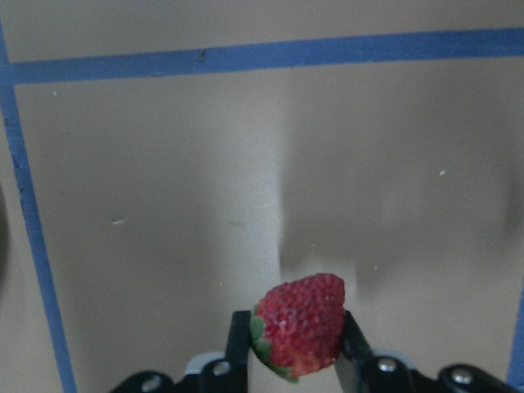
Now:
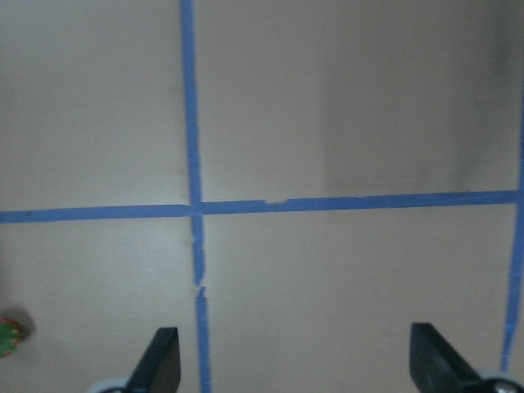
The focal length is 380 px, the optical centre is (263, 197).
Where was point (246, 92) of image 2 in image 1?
out of view
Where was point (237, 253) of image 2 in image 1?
out of view
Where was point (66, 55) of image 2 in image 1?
out of view
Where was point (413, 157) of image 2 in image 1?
out of view
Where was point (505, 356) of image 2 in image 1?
out of view
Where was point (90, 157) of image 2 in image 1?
out of view
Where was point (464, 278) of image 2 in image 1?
out of view
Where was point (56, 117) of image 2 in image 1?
out of view
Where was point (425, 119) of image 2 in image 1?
out of view
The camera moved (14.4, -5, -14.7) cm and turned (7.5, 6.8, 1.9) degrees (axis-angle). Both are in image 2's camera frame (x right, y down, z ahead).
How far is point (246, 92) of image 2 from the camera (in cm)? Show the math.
Match in image 1: out of view, so can't triangulate
Estimated depth ≈ 27.9 cm
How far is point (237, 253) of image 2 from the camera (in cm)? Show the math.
Match in image 1: out of view, so can't triangulate
Estimated depth ≈ 29.8 cm
